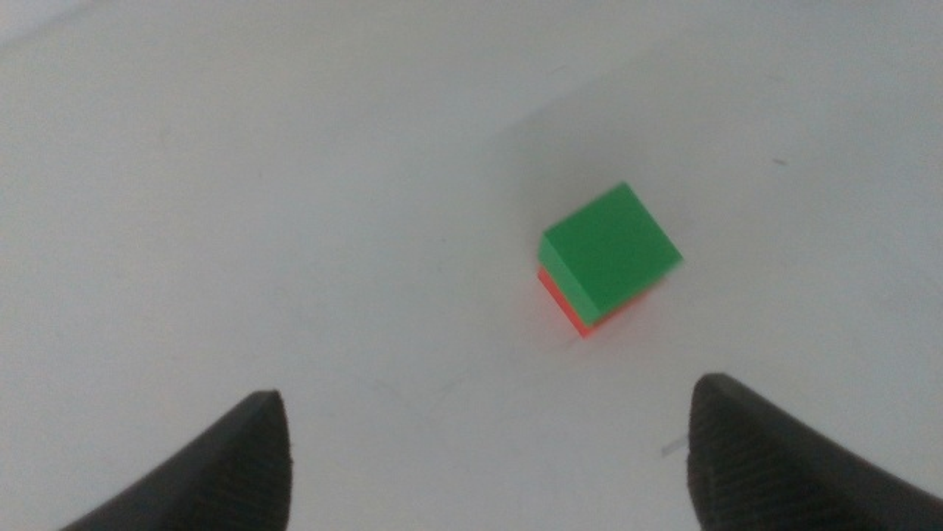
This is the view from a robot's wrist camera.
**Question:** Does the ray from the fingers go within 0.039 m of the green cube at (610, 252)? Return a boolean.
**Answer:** False

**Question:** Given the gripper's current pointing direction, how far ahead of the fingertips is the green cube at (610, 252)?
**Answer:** About 7.2 in

